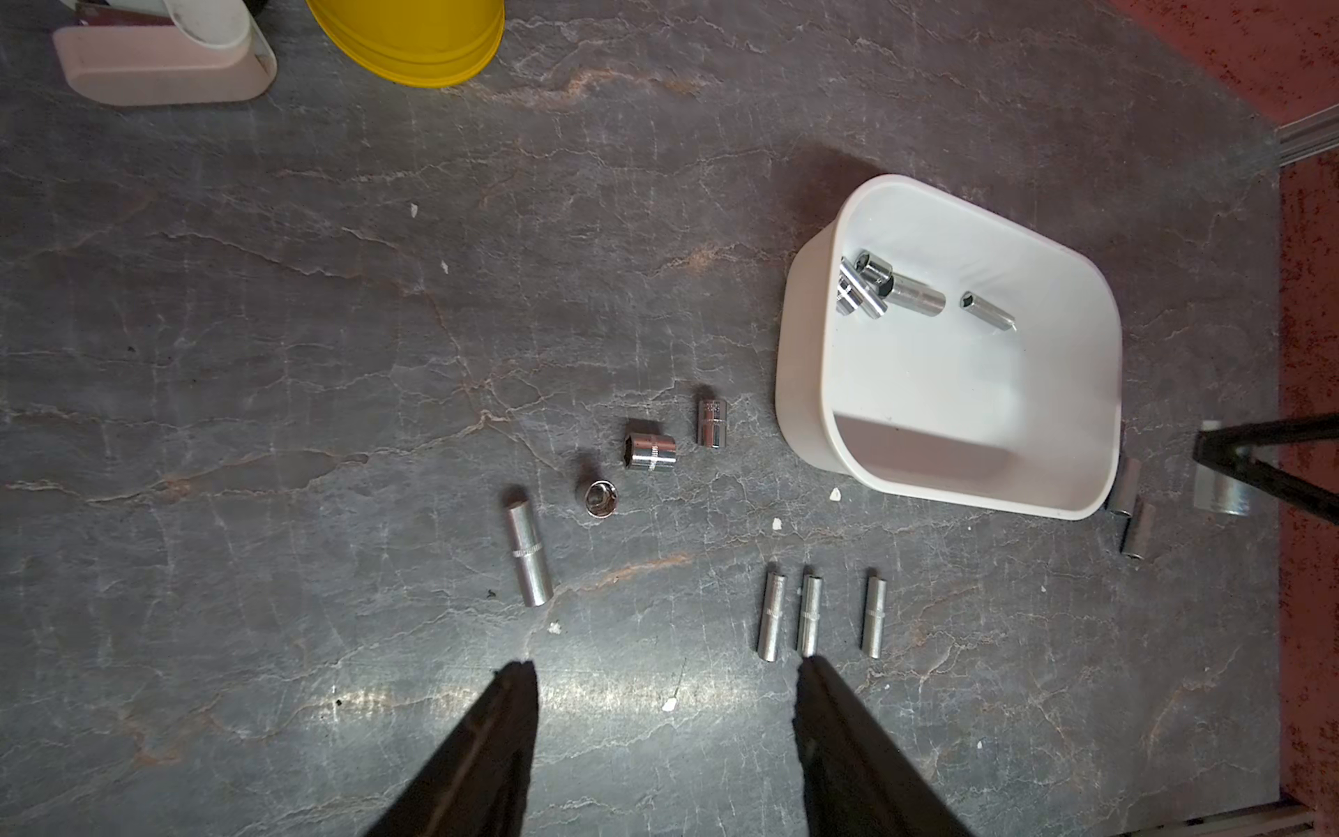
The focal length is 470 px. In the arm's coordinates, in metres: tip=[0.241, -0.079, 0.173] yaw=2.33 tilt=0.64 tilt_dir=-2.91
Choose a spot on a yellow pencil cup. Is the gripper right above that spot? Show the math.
Yellow pencil cup: pixel (420, 42)
Spot straight below the gripper: (554, 541)
Offset right in the picture ≈ -0.067 m
Offset up in the picture ≈ 0.220 m
Picture right, in the arm's axes = (cos(yaw), sin(yaw)) = (cos(2.33), sin(2.33)) = (-0.688, 0.725)
Picture up, in the arm's axes = (-sin(yaw), cos(yaw)) = (-0.725, -0.688)
Move = offset right × picture right + offset up × picture up = -0.067 × (-0.688, 0.725) + 0.220 × (-0.725, -0.688) = (-0.113, -0.200) m
Goal = tip + move = (0.241, -0.079) + (-0.113, -0.200) = (0.128, -0.279) m
Distance to move = √((-0.113)² + (-0.200)²) = 0.230 m
Lined up (within 0.02 m)? 0.230 ≥ 0.02, so no
